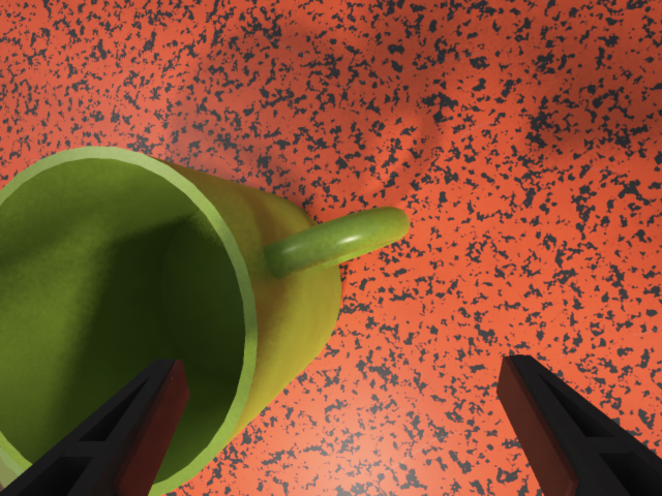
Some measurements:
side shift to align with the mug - Left: 85mm.
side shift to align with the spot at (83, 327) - Left: 94mm.
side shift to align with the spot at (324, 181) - Left: 6mm.
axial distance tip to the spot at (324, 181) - 113mm.
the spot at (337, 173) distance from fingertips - 113mm.
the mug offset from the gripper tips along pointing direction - 102mm.
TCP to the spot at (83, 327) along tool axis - 59mm.
